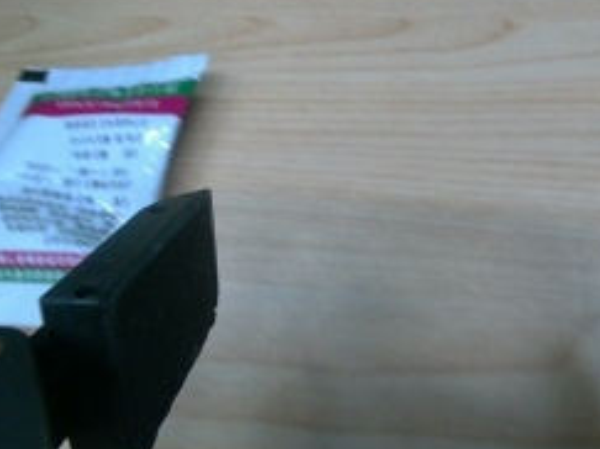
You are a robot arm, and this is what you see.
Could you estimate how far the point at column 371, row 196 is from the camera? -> 13.9 centimetres from the camera.
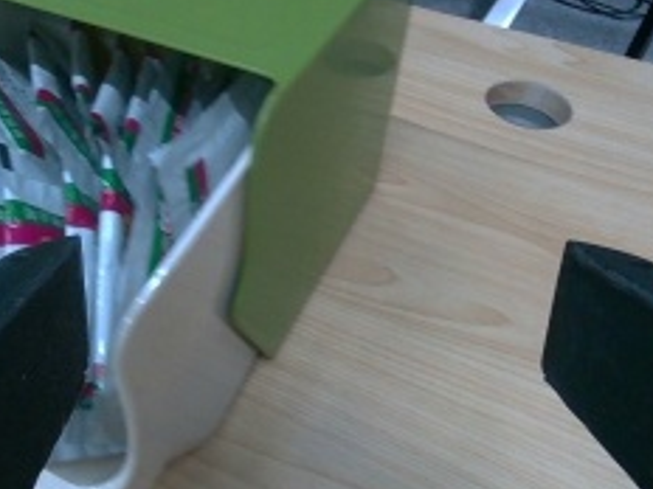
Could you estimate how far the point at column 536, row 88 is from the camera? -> 39.9 centimetres from the camera.
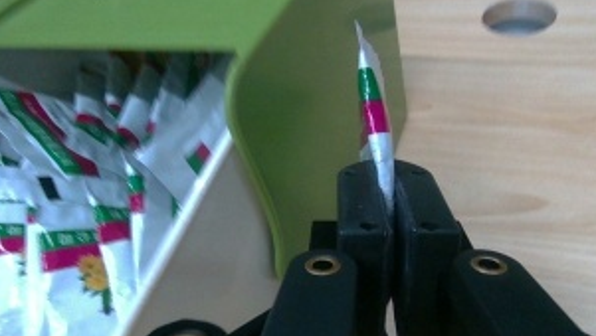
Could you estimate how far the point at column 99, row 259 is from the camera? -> 15.3 centimetres from the camera.
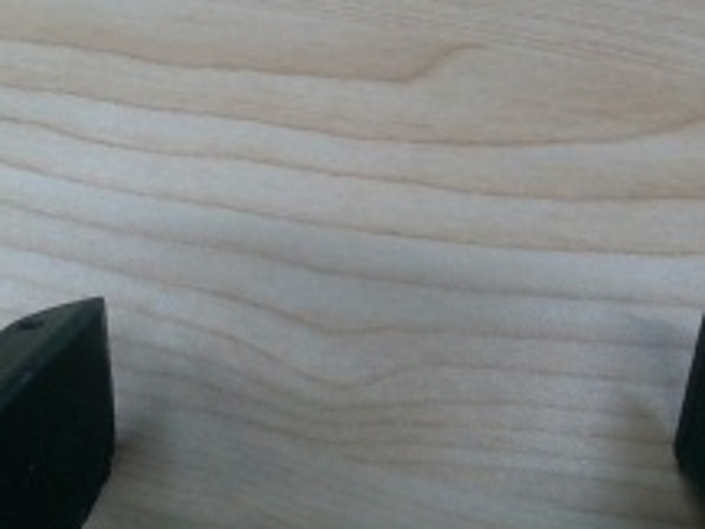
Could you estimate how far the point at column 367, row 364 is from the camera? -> 10.8 centimetres from the camera.
